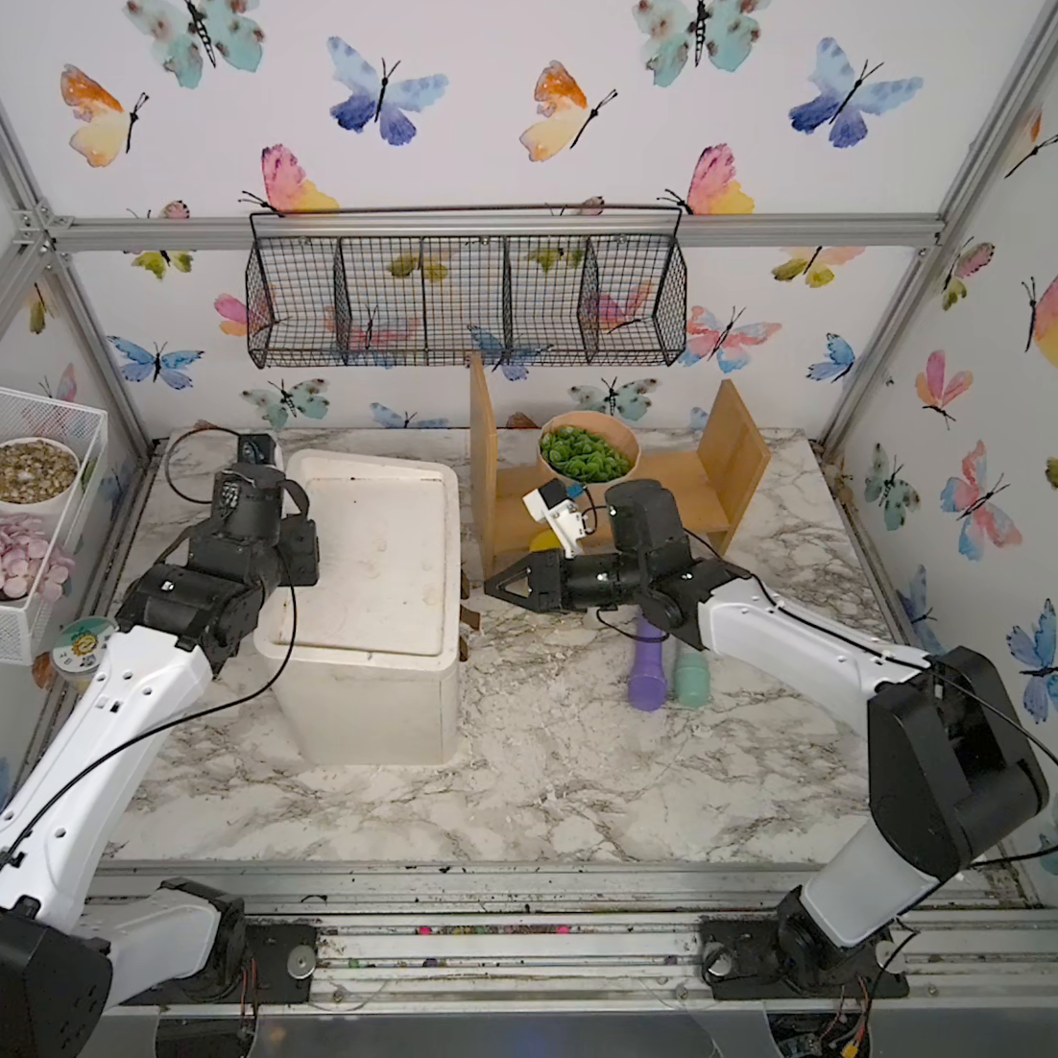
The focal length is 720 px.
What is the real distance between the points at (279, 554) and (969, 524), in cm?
87.5
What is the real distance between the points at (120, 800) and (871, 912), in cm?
57.8
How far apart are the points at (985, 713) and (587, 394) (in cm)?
83.7
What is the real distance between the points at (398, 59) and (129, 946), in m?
0.901
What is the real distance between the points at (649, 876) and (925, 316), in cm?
84.9
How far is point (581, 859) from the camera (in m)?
0.824
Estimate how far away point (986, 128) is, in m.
0.859
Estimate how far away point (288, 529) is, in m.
0.689
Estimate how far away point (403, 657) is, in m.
0.701
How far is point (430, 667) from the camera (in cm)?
69.7
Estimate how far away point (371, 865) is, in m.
0.834
